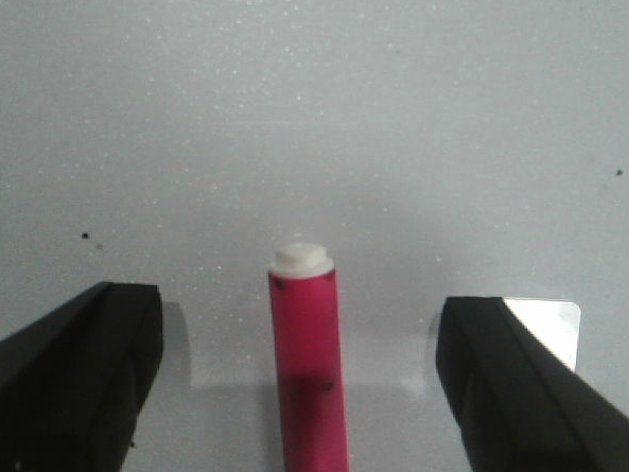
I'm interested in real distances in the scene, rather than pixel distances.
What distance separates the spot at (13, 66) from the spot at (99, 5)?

25 millimetres

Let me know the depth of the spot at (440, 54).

124 millimetres

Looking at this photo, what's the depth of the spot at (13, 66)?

123 millimetres

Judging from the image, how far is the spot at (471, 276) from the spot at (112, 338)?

86 millimetres

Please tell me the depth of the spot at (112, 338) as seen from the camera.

89 millimetres

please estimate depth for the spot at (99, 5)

121 millimetres

